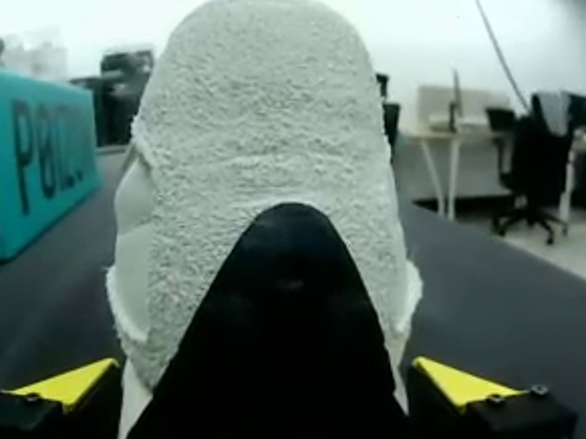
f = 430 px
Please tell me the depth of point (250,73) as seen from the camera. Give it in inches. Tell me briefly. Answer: In this image, the depth of point (250,73) is roughly 4 inches.
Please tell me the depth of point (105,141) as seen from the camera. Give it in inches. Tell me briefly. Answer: In this image, the depth of point (105,141) is roughly 101 inches.
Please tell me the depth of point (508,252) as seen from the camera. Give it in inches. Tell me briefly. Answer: In this image, the depth of point (508,252) is roughly 11 inches.
